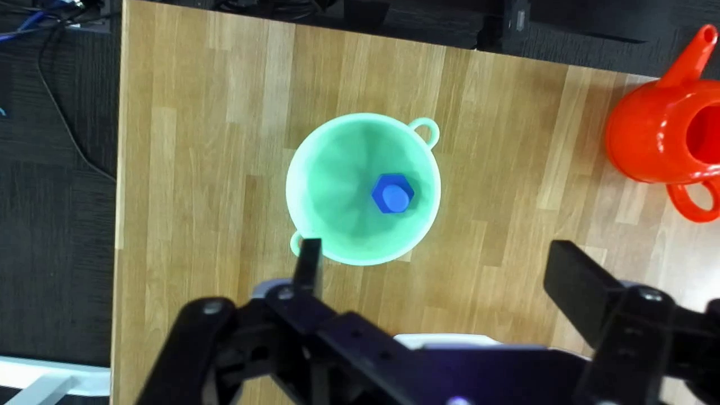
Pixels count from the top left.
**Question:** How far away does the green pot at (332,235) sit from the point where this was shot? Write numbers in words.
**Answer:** eighteen inches

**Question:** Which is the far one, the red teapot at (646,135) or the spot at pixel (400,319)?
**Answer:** the spot at pixel (400,319)

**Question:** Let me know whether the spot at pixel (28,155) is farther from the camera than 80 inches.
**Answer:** no

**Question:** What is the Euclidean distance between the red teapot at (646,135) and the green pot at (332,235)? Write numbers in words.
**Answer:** thirteen inches

